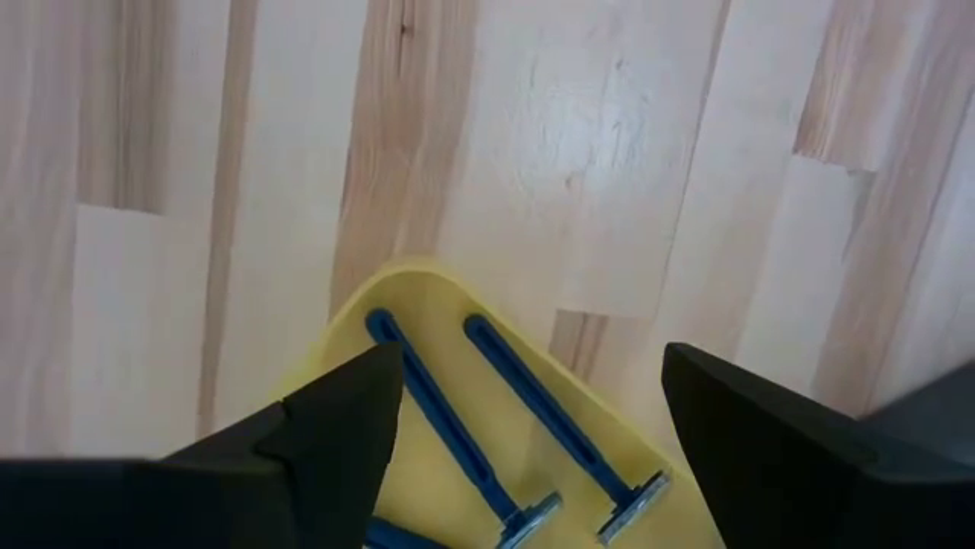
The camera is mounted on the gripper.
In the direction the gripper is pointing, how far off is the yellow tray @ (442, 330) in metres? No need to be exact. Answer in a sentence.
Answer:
The forward offset of the yellow tray @ (442, 330) from the gripper's fingertips along the tool axis is 0.08 m.
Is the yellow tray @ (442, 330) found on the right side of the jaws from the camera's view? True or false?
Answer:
False
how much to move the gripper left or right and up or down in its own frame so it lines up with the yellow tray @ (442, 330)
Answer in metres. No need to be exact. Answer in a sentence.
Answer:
The sideways and vertical offset from the gripper's axis to the yellow tray @ (442, 330) is 0.03 m to the left and 0.03 m down.
